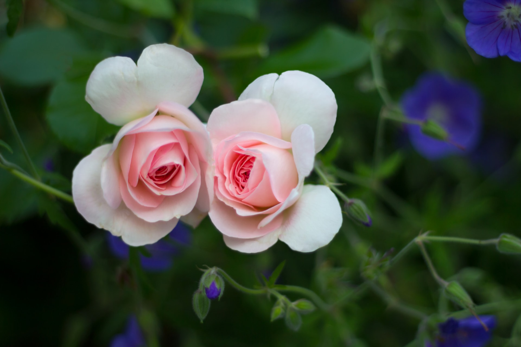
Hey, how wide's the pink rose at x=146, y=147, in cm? Approx. 4.9 centimetres
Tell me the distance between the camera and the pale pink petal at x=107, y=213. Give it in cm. Approx. 23.6 centimetres
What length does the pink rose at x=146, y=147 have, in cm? Approx. 7.8 centimetres
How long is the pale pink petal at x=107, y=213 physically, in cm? Approx. 4.2 centimetres
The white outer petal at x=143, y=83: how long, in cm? Approx. 4.7 centimetres
